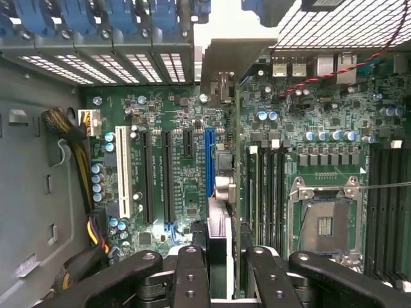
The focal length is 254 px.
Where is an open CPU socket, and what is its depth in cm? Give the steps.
Position in the image: (323, 225)
Edges: (288, 220), (362, 220)
Size in pixels = 362 - 288 = 74 px
Actual size ≈ 7.6 cm
Depth = focal length × actual size / size in pixels = 254 × 7.6 / 74 = 26.1 cm
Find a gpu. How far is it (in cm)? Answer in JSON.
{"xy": [218, 231], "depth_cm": 12.4}
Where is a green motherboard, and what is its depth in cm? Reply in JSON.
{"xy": [173, 116], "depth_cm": 24.2}
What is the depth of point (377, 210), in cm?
25.3
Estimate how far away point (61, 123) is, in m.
0.173
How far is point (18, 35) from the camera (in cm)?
12.8
